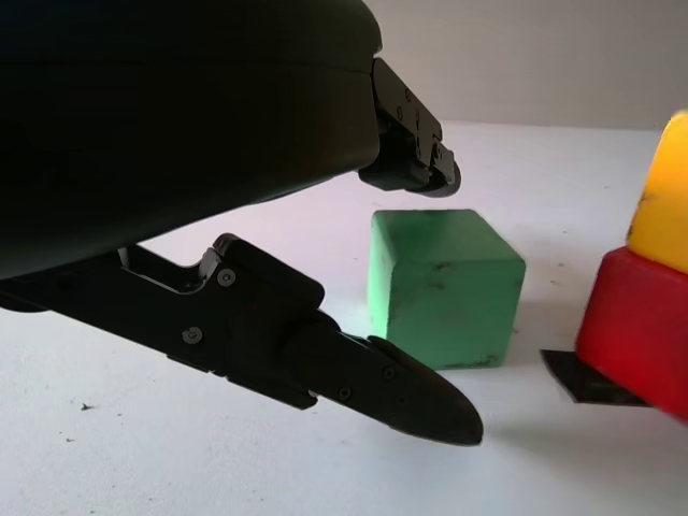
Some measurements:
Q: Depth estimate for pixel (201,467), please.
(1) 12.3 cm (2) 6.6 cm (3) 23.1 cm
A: (1)
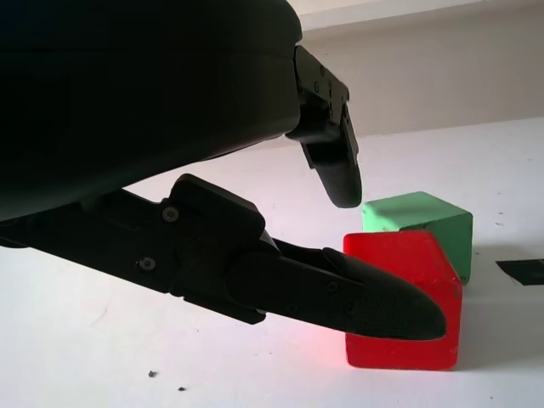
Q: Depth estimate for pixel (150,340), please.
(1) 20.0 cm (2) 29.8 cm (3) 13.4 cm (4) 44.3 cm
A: (1)
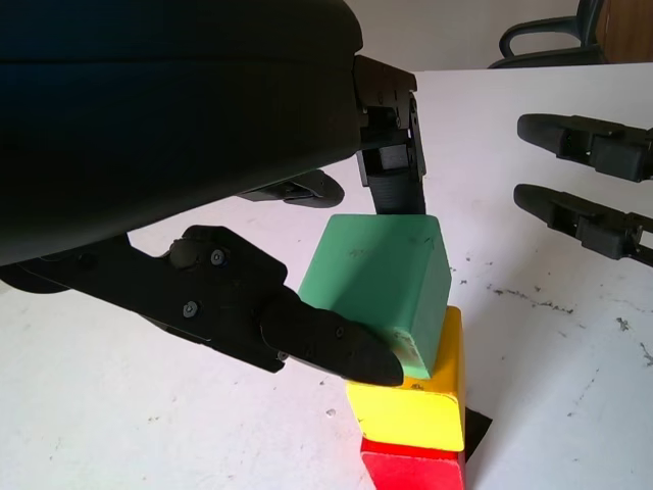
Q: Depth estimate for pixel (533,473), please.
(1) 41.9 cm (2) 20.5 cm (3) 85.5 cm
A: (2)
